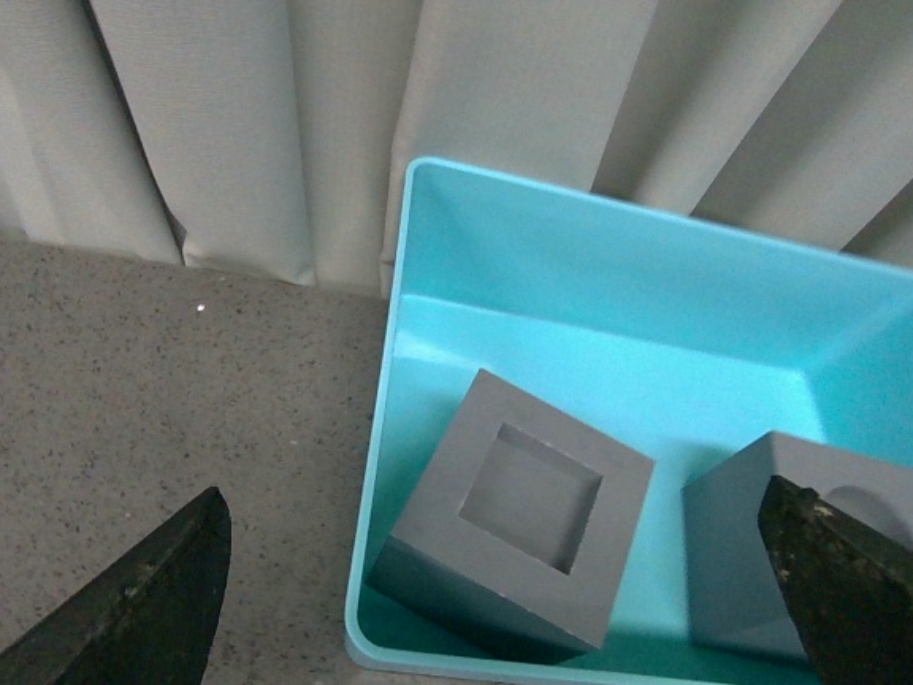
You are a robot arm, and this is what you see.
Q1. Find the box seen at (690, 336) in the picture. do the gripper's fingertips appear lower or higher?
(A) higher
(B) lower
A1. (B) lower

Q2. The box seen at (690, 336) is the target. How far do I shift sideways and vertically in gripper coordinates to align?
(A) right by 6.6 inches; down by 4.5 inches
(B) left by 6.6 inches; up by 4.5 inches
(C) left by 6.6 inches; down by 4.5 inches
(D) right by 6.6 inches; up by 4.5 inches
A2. (A) right by 6.6 inches; down by 4.5 inches

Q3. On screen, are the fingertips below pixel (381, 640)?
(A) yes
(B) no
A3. (B) no

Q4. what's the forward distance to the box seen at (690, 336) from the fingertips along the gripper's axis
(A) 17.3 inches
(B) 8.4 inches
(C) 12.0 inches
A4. (C) 12.0 inches

